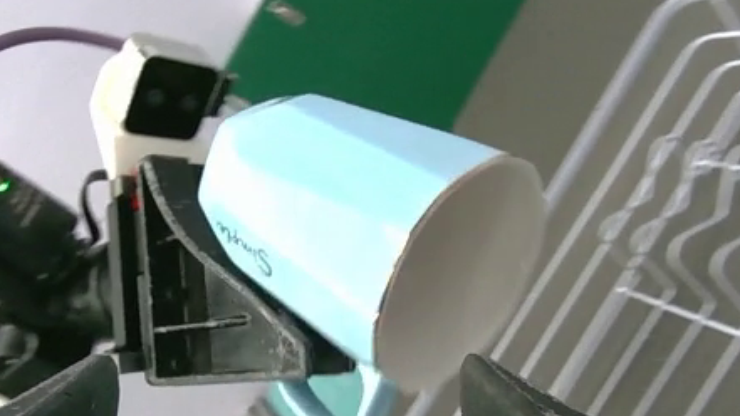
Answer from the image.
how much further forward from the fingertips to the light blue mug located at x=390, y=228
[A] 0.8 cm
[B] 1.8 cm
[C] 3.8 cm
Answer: [C] 3.8 cm
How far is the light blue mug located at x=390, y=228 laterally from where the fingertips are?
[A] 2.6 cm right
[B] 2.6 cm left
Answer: [A] 2.6 cm right
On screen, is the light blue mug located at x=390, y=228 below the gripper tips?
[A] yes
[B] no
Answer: [B] no
